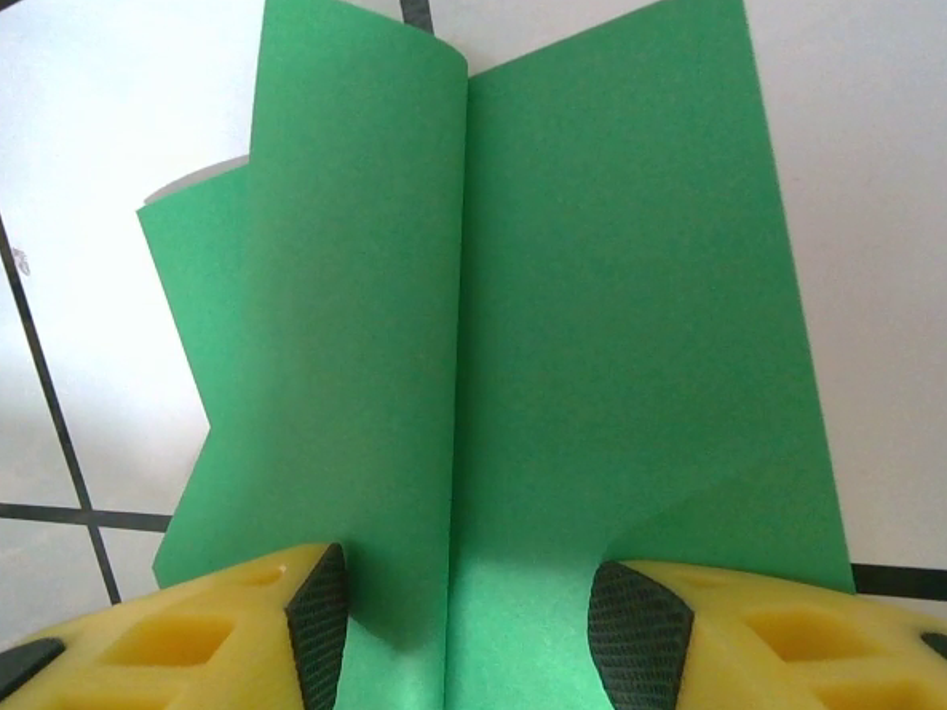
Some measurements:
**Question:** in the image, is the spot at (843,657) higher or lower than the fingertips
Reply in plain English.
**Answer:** In the image, the spot at (843,657) appears lower than the fingertips.

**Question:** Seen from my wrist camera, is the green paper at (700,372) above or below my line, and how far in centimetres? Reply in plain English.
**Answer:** From the hand camera's perspective, the green paper at (700,372) is offset from the gripper centerline by 3.8 centimetres up.

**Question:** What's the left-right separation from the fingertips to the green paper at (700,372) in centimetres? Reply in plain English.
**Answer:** The side offset from the fingertips to the green paper at (700,372) works out to 2.3 centimetres to the right.

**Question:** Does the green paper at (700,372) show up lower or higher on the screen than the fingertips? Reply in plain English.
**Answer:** In the photo, the green paper at (700,372) appears higher than the fingertips.

